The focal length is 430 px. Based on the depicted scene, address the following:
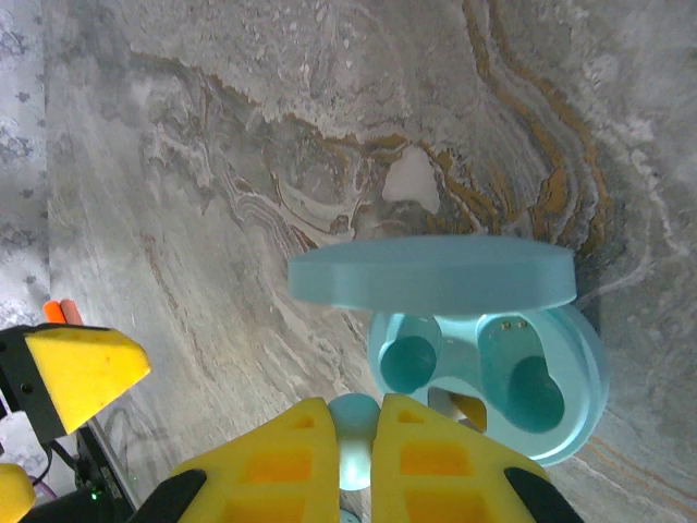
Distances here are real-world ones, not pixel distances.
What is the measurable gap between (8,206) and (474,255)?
0.64m

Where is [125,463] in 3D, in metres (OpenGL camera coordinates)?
(-0.192, -0.173, -0.361)

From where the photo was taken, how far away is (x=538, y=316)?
0.278 ft

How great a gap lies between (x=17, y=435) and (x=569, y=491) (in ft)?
2.48

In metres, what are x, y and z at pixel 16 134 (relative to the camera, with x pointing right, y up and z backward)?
(-0.402, 0.154, -0.509)

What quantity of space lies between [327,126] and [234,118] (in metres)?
0.06

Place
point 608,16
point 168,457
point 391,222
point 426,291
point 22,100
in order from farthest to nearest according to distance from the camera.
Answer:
point 22,100
point 168,457
point 391,222
point 608,16
point 426,291

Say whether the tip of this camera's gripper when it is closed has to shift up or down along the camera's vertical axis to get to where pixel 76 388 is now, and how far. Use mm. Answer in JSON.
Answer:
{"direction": "down", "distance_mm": 32}

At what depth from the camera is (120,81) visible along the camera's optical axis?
0.30m

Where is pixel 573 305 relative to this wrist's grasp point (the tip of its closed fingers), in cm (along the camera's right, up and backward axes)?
(5.0, 2.5, -0.4)

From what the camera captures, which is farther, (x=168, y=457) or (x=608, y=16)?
(x=168, y=457)

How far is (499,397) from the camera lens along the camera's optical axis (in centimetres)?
9.3

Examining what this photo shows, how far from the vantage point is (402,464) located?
0.214ft

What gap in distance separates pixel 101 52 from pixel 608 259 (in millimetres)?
371

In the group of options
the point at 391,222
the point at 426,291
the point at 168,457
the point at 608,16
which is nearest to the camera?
the point at 426,291

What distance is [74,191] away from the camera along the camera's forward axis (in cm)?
41.1

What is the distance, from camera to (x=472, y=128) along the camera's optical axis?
0.11m

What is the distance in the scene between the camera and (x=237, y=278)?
7.96 inches

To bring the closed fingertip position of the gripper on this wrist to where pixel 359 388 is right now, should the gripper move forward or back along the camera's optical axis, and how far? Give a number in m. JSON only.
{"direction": "forward", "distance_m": 0.056}

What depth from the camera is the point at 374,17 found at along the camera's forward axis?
13.2cm

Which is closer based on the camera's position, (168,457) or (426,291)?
(426,291)

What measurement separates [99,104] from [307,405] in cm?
34.8

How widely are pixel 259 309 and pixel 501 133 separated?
128 mm

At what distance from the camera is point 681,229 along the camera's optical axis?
0.08m

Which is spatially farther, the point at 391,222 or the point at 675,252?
the point at 391,222

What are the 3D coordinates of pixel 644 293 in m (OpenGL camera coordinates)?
(0.061, -0.007, -0.087)

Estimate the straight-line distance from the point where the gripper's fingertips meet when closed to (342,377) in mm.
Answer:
62
